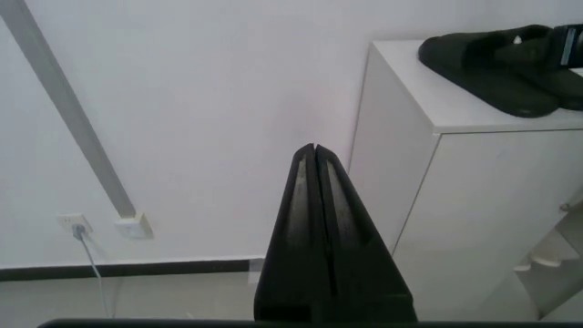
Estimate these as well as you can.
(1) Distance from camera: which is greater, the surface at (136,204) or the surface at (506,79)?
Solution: the surface at (136,204)
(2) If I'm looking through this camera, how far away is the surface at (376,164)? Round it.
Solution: ~55 cm
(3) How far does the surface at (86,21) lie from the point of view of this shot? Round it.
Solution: ~51 cm
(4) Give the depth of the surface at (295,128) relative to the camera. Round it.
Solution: ~67 cm
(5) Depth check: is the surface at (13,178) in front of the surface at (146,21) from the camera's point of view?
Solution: no
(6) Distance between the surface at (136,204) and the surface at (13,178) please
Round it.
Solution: ~28 cm
